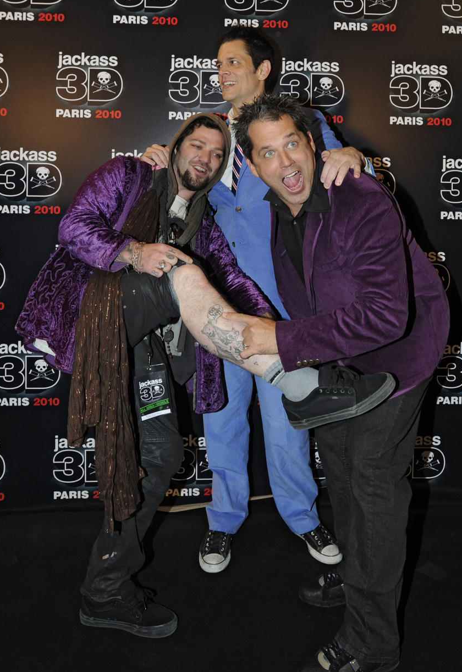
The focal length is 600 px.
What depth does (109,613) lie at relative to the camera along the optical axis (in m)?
2.05

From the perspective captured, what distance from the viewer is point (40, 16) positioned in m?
2.96

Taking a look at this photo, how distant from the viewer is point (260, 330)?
172 cm

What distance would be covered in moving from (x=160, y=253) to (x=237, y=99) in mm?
1135

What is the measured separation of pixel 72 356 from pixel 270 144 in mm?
920

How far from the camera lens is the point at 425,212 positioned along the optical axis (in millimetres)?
3166

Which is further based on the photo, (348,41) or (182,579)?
(348,41)

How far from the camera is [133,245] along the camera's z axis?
6.19ft

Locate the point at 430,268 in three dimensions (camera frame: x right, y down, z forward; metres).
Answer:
(0.62, -0.21, 1.88)

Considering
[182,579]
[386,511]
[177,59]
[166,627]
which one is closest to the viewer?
[386,511]

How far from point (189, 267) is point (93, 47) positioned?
1762mm

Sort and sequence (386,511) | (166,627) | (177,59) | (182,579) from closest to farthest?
(386,511), (166,627), (182,579), (177,59)

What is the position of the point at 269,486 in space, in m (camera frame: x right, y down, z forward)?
(0.21, 0.83, 3.31)

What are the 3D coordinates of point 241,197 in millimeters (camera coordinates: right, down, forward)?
(42, -575, 2505)

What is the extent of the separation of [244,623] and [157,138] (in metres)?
2.29

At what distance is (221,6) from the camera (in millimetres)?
3011

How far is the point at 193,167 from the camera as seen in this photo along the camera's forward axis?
7.25 ft

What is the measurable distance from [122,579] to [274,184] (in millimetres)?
1410

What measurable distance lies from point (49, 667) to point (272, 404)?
1266mm

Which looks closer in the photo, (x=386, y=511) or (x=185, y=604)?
(x=386, y=511)

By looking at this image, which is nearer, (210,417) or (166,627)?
(166,627)

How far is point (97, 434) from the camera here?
1968mm

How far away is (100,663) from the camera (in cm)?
189
